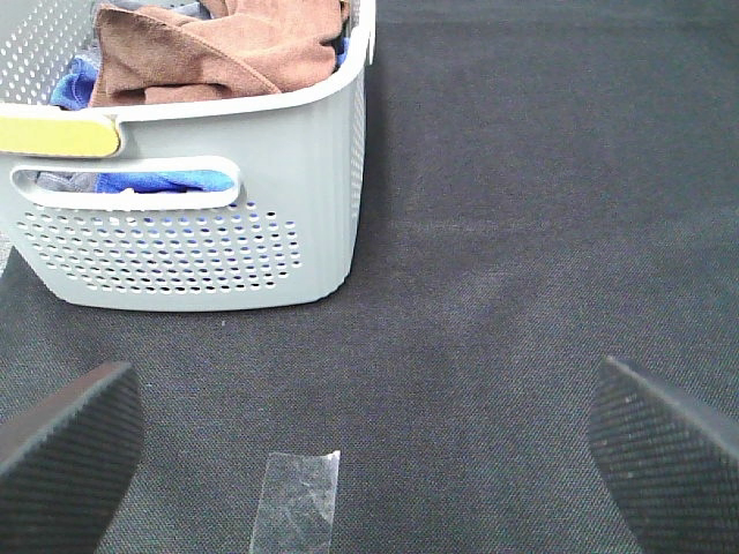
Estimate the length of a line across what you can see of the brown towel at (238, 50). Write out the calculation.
Physical span ≈ 18.7 cm
Edges: (102, 55), (333, 47)
Span in the image = √((333 − 102)² + (55 − 47)²) = 231 px
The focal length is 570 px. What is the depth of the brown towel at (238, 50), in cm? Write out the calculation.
Depth = focal length × physical span ÷ span in the image = 570 × 18.7 ÷ 231 = 46.1 cm
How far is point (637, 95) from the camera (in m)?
0.590
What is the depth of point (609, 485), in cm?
11.6
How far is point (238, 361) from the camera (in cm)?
39.7
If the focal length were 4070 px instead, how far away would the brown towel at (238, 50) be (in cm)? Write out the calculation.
Depth = focal length × physical span ÷ span in the image = 4070 × 18.7 ÷ 231 = 329.5 cm
